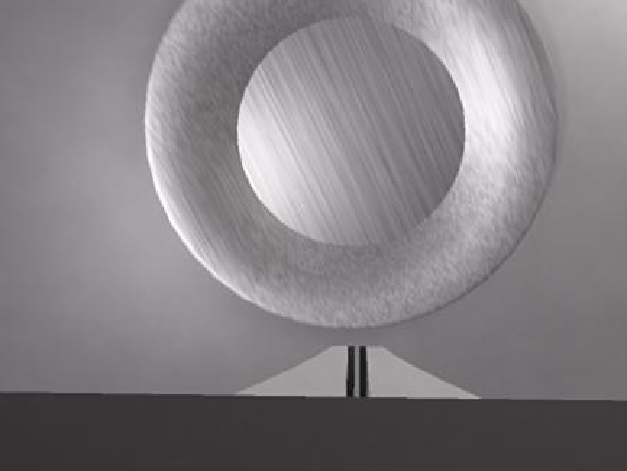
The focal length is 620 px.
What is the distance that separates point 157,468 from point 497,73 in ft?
1.108

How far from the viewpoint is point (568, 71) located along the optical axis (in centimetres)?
35.0

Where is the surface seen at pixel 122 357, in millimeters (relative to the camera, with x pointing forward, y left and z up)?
(425, 127, -82)

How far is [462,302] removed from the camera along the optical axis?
396 millimetres

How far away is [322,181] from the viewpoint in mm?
376

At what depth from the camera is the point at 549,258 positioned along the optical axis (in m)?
0.384

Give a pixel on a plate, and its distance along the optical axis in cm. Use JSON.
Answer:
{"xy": [351, 121], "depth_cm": 36.4}

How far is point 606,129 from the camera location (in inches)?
14.08

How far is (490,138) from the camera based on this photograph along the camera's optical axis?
1.167ft

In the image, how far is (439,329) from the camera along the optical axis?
403 mm

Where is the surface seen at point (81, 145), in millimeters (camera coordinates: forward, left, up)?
(384, 138, 54)

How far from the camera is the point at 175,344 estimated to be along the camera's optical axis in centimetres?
42.0
